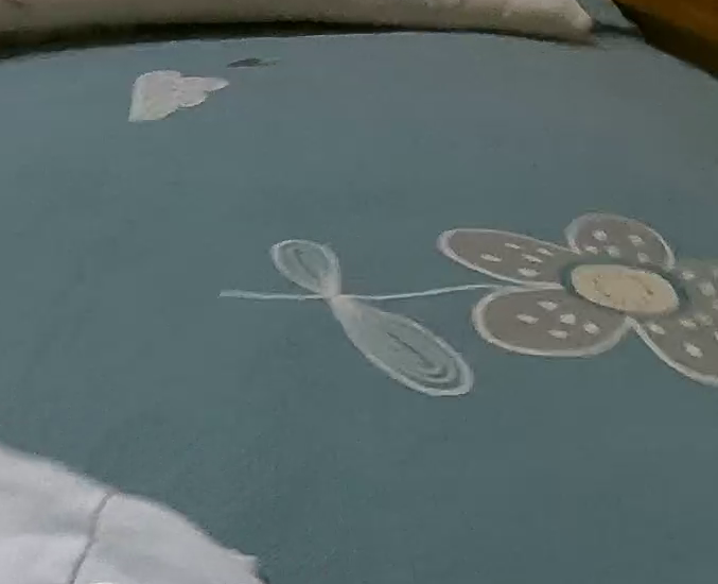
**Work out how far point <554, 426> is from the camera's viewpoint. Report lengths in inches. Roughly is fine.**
9 inches.

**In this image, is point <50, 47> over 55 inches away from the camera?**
No.

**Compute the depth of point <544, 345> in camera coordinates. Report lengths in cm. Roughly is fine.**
28 centimeters.

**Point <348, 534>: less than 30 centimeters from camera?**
Yes.

